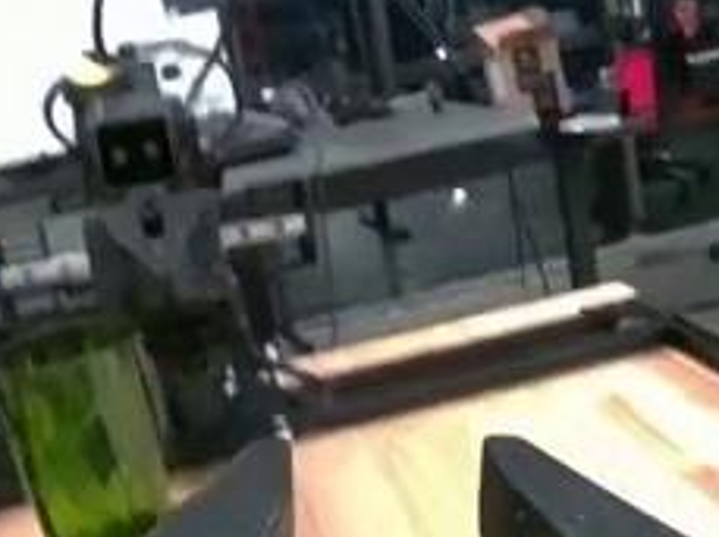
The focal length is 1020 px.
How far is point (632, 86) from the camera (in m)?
2.428
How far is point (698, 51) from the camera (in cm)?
225.9
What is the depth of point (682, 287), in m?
3.480
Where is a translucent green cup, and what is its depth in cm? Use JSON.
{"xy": [70, 390], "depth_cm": 51.6}
